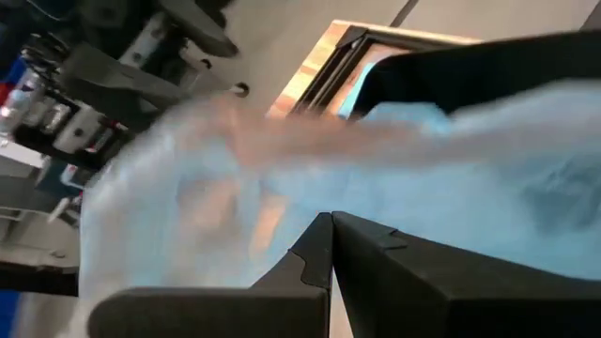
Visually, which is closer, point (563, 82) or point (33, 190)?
point (563, 82)

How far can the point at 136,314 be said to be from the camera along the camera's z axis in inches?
1.40

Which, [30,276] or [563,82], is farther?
[30,276]

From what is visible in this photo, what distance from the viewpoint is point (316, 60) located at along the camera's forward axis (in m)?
0.755

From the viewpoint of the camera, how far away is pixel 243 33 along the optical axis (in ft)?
10.645

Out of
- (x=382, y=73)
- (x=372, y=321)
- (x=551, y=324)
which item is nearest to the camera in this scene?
(x=551, y=324)

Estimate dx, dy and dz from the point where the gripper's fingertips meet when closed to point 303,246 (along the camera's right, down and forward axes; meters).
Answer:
(-0.010, 0.000, -0.033)

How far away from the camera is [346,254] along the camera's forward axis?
0.085 meters

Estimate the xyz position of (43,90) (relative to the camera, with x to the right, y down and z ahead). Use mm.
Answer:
(-152, -48, 177)

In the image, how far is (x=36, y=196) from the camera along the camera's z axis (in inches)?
96.82

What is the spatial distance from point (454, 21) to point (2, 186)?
345.7 centimetres

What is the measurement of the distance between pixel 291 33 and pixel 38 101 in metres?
2.605

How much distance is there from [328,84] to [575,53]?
501 millimetres

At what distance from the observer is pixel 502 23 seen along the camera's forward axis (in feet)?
4.272

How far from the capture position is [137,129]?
0.200 metres

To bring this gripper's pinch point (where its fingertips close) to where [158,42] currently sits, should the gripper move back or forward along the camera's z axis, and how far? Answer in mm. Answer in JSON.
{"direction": "forward", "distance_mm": 92}

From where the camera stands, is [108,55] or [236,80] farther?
[236,80]

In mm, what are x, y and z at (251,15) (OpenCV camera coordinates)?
(-555, -1704, 3306)

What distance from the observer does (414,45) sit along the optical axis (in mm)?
562

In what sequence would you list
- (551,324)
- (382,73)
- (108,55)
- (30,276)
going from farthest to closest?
(30,276)
(382,73)
(108,55)
(551,324)

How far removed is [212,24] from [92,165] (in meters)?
0.127

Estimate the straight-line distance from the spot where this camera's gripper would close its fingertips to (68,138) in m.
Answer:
0.181

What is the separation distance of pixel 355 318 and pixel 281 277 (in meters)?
0.031

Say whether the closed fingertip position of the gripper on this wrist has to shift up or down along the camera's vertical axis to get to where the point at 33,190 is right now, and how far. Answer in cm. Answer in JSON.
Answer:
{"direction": "down", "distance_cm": 13.6}

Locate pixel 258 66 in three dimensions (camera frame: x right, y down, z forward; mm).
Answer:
(-382, -927, 2675)

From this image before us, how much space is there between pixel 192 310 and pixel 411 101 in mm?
304

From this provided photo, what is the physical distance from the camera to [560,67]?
0.200 meters
